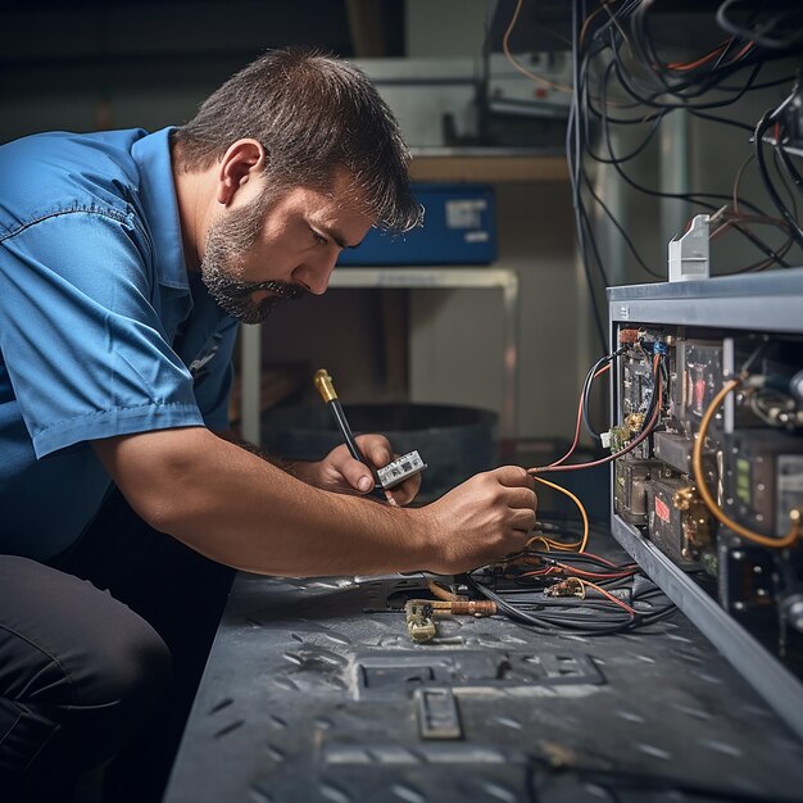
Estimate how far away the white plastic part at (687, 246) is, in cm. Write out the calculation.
Endpoints: (696, 215), (695, 280)
Actual size ~ 7.1 cm
Size in the image = sqrt((696 - 695)**2 + (280 - 215)**2) = 65 px
Focal length ~ 920 px
Distance = focal length * actual size / size in the image = 920 * 7.1 / 65 = 100.5 cm
